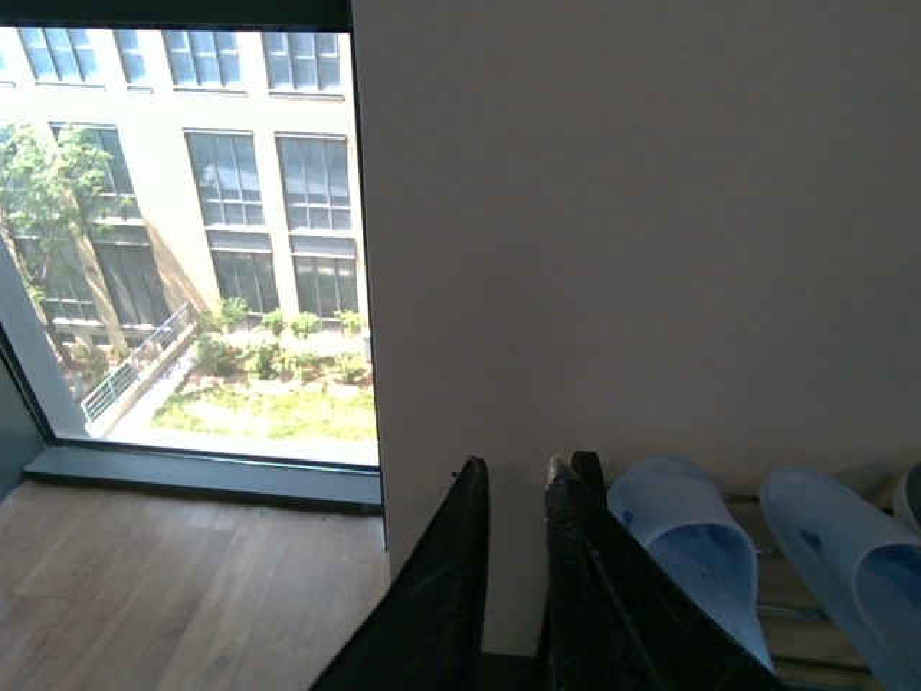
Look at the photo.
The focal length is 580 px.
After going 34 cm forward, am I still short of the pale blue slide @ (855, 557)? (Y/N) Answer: N
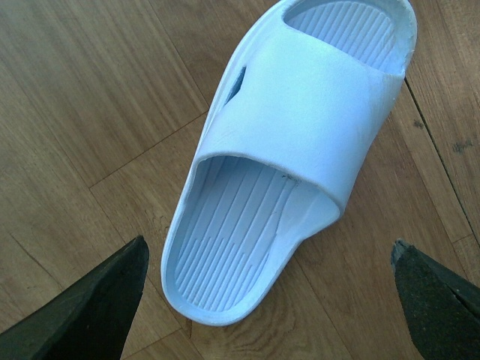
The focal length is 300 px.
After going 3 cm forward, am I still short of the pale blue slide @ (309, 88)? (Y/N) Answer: Y
